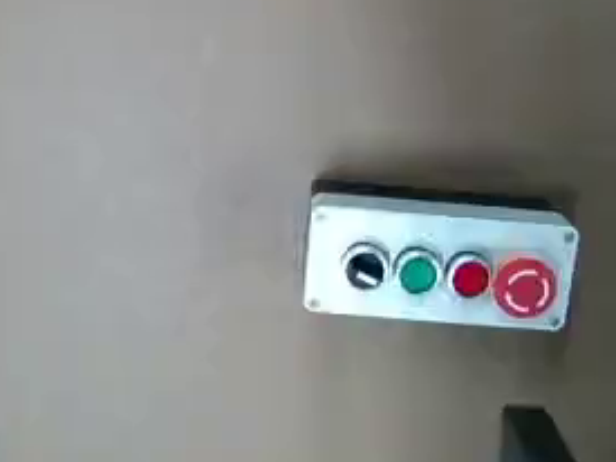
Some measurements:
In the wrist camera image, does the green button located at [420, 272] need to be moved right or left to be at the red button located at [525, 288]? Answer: right
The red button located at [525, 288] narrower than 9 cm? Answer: yes
